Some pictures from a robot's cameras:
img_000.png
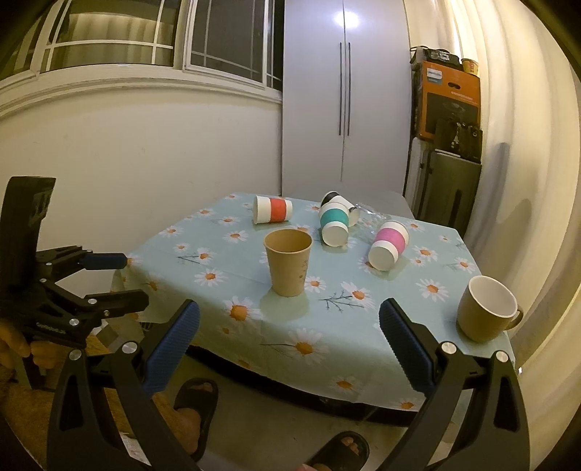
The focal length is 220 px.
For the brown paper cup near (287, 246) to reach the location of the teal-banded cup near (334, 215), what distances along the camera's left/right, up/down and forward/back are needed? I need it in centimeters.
10.0 cm to the right, 6.4 cm up, 12.7 cm forward
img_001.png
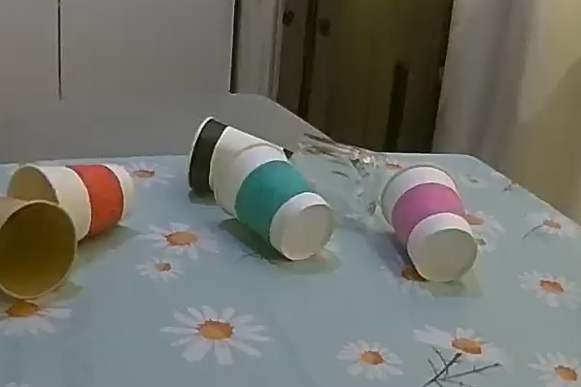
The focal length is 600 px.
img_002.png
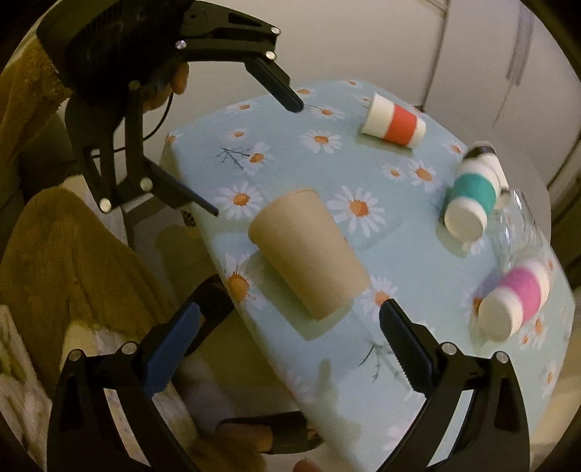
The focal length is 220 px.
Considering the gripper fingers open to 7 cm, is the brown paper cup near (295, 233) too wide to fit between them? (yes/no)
no
